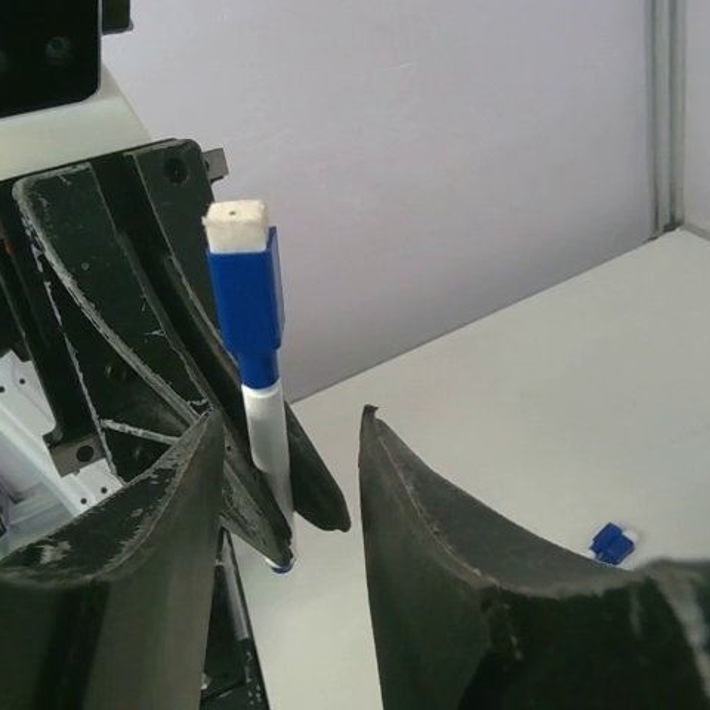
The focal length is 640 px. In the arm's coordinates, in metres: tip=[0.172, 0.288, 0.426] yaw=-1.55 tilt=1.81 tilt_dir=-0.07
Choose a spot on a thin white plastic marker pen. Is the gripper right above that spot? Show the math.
Thin white plastic marker pen: at (243, 258)
Where the gripper would land: (291, 427)
Gap right in the image ≈ 0.007 m, ignoring height (the point only appears left of the landing spot because of the viewpoint)
Gap up in the image ≈ -0.001 m
Image right, in the arm's axes = (cos(yaw), sin(yaw)) = (cos(-1.55), sin(-1.55)) = (0.021, -1.000)
Image up, in the arm's axes = (-sin(yaw), cos(yaw)) = (1.000, 0.021)
Move = gap right × image right + gap up × image up = 0.007 × (0.021, -1.000) + (-0.001) × (1.000, 0.021) = (-0.001, -0.007) m
Target = tip + move = (0.172, 0.288) + (-0.001, -0.007) = (0.171, 0.281) m
Length of the move = √((-0.001)² + (-0.007)²) = 0.007 m
Lined up (within 0.02 m)? 0.007 < 0.02, so yes
